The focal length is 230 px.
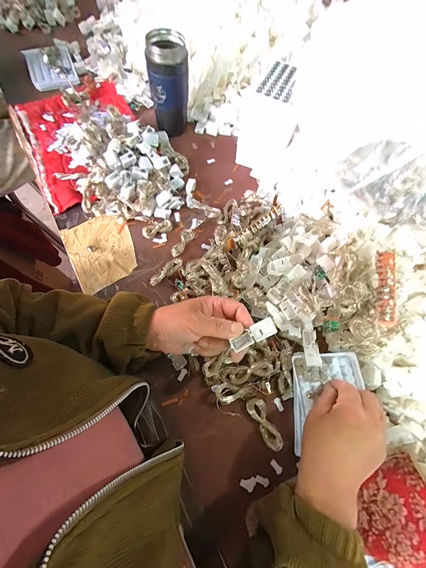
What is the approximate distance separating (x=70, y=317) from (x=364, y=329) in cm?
40.3

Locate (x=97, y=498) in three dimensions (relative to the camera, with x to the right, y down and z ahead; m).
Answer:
(-0.080, 0.148, 0.162)

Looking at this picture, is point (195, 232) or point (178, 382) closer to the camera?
point (178, 382)

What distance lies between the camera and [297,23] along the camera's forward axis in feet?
1.654

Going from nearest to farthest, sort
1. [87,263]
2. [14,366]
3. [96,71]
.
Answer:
[14,366] < [87,263] < [96,71]

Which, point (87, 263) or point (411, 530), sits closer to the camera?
point (411, 530)

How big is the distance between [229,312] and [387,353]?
9.23 inches

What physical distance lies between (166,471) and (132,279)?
258mm

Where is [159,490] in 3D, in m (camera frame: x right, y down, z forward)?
(-0.048, 0.186, 0.211)

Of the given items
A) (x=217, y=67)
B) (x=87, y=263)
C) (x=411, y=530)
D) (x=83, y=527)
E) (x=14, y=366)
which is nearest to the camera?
(x=83, y=527)

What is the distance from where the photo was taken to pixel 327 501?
219 mm

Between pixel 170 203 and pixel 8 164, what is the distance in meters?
0.520

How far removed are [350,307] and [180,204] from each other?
0.326 meters

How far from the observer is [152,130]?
0.433m

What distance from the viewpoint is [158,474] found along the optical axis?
21.7 cm

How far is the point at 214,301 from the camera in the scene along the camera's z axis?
0.961ft

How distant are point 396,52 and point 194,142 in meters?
0.369

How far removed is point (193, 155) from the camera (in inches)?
19.53

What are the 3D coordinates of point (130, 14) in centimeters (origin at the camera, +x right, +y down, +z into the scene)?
(-20.9, -68.1, 59.4)

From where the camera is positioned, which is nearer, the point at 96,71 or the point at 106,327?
the point at 106,327

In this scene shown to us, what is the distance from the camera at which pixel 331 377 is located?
1.083 feet

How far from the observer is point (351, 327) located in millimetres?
350

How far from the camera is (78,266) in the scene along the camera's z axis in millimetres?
381
